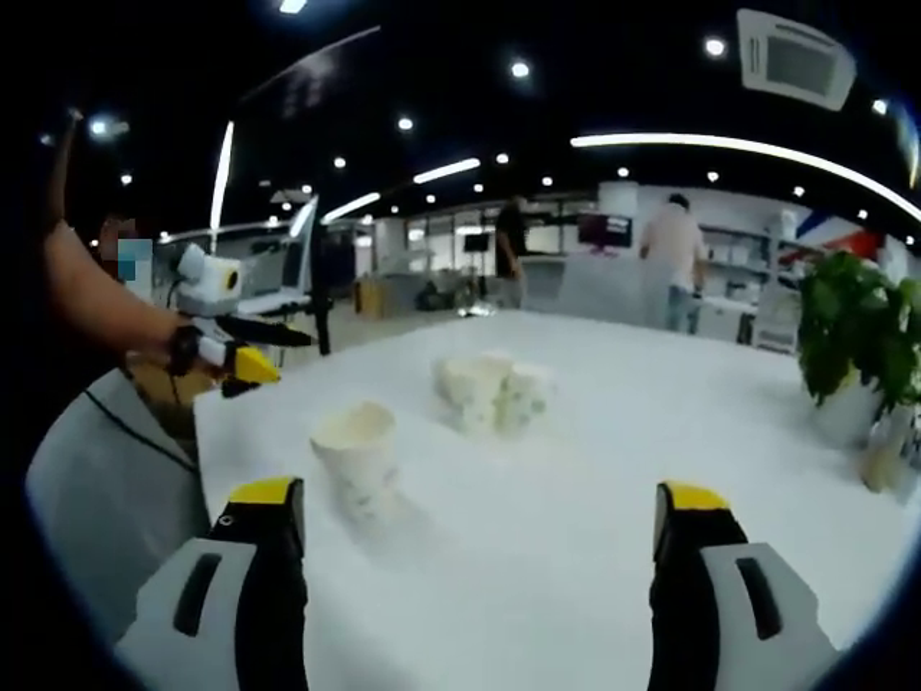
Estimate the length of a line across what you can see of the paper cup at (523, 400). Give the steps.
True size ≈ 6.0 cm
Opposite edges: (501, 397), (551, 405)
Size in the image = √((551 - 501)² + (405 - 397)²) = 51 px
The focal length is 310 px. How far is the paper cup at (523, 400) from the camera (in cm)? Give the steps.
Depth = focal length × true size / size in the image = 310 × 6.0 / 51 = 36.5 cm
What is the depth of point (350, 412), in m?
0.242
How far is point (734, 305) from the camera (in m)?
1.989
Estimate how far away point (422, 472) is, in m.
0.297
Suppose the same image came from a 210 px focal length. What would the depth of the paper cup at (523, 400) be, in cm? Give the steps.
Depth = focal length × true size / size in the image = 210 × 6.0 / 51 = 24.7 cm
